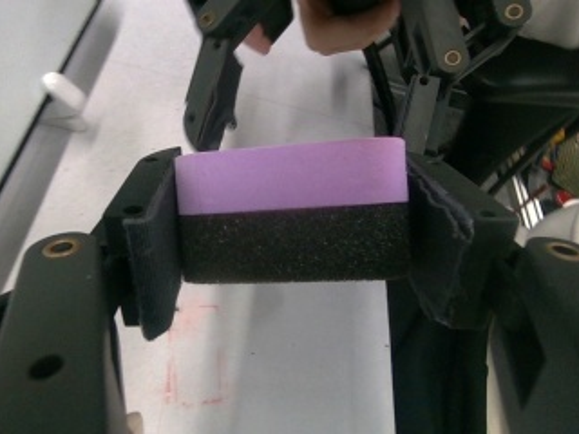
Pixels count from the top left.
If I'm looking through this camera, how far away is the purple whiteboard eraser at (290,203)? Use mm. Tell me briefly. Approximately 98 mm.
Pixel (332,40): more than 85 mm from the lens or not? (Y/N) Y.
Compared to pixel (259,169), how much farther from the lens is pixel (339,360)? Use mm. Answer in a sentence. The gap is 100 mm.
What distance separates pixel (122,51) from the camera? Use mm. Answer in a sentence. It's about 257 mm away.
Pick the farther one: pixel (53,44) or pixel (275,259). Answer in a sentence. Pixel (53,44) is the more distant one.
